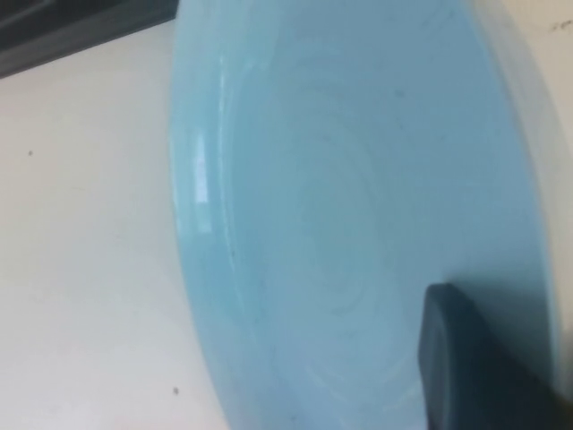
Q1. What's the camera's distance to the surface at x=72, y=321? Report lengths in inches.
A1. 12.4 in

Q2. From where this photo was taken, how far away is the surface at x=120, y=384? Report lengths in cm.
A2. 28.9 cm

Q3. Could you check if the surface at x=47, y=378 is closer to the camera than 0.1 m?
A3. No

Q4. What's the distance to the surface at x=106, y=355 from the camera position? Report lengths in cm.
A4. 29.7 cm

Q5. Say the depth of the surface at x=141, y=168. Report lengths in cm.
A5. 28.4 cm

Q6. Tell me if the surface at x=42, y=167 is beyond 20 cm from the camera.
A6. Yes

